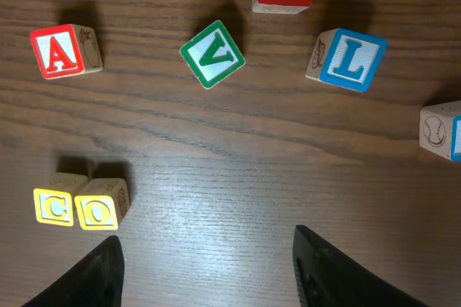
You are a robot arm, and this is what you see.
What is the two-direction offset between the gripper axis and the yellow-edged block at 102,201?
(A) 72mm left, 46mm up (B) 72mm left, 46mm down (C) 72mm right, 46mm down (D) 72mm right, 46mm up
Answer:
B
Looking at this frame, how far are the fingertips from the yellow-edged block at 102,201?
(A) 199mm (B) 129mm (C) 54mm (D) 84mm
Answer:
B
